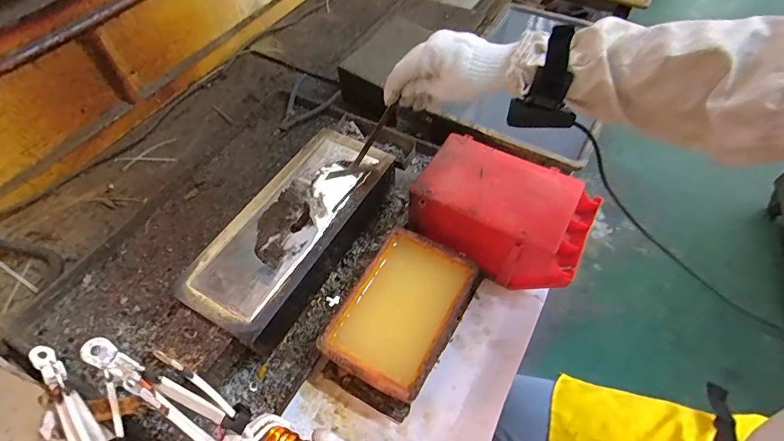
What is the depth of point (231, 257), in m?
0.543
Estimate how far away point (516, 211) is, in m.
0.515
